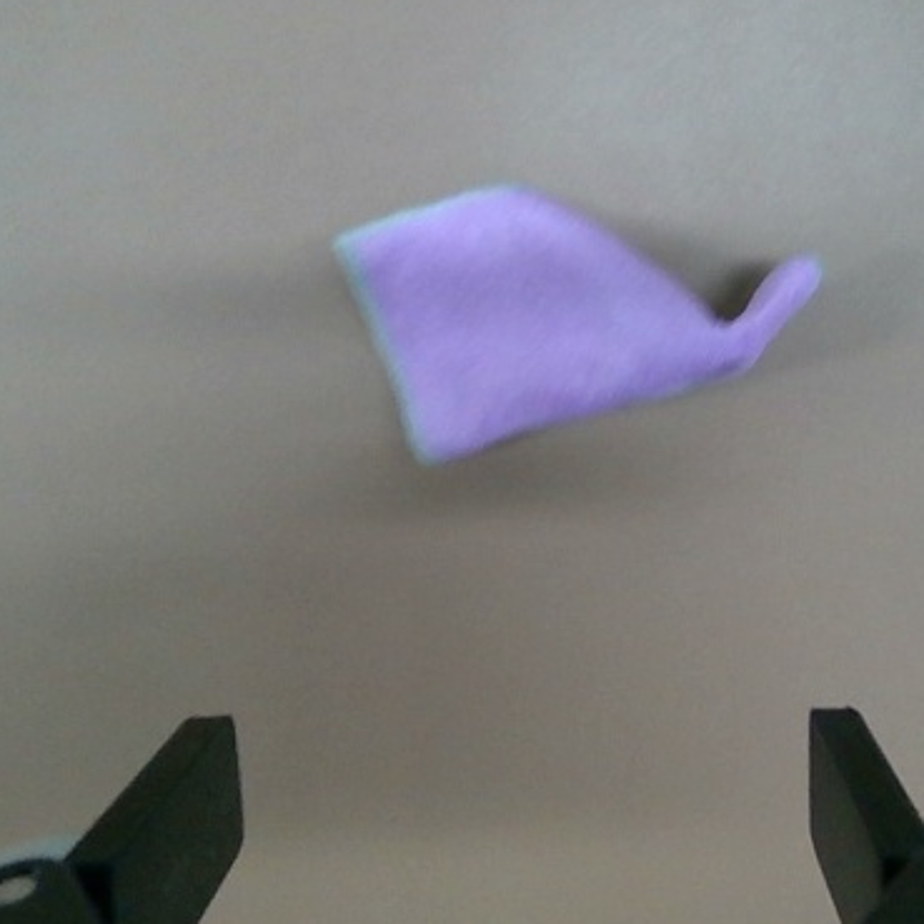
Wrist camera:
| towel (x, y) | (537, 316) |
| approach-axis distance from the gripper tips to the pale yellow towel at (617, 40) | pale yellow towel not found |
